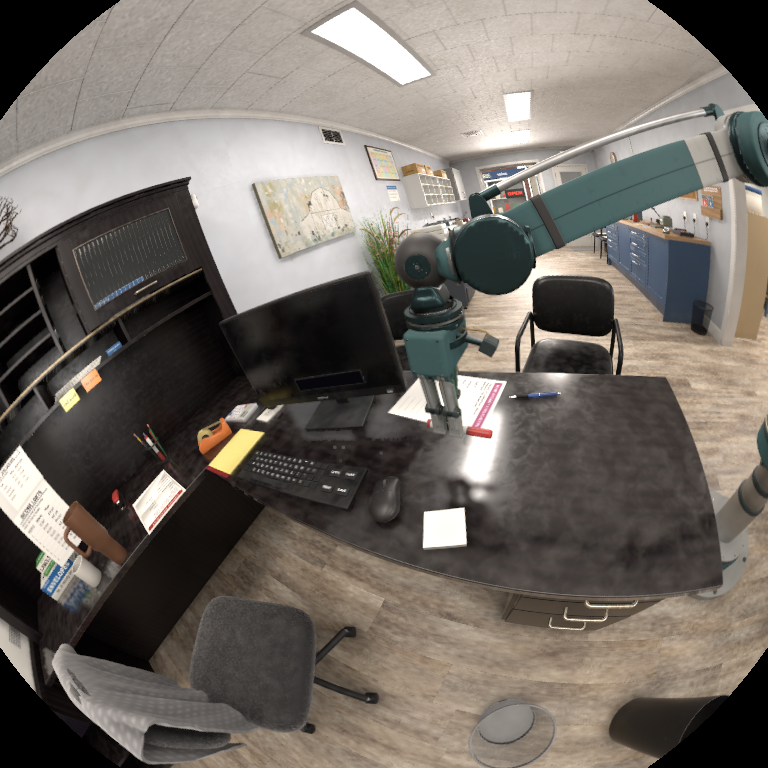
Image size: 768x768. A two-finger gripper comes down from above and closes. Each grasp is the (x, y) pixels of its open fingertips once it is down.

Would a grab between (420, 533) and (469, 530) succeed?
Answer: Yes

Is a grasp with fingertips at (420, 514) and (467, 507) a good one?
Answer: No

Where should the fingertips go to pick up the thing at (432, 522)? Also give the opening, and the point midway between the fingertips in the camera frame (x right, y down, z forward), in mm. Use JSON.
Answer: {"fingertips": [[420, 530], [469, 525]], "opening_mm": 90, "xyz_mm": [110, 261, 454]}

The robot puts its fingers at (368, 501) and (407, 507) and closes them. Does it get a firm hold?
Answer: Yes

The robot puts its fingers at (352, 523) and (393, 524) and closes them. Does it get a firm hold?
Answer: No

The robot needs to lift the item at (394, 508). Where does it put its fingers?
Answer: [[364, 513], [407, 511]]

